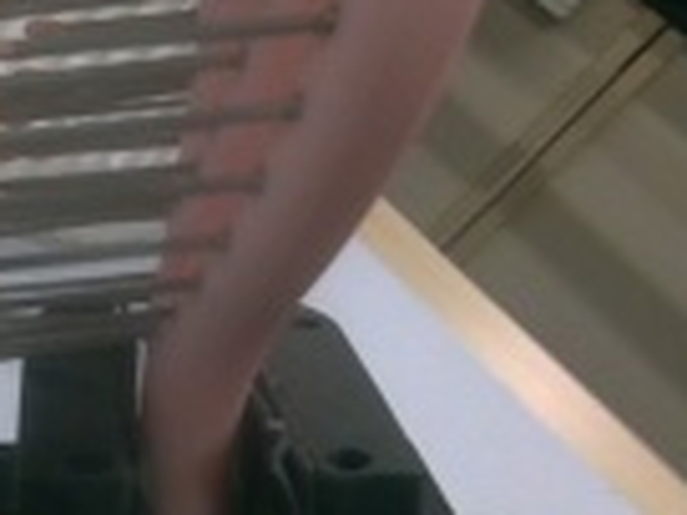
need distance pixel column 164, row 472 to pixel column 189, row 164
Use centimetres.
2.4
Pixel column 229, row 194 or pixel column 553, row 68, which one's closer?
pixel column 229, row 194
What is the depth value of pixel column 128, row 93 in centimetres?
7.6
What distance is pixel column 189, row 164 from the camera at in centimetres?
7.7
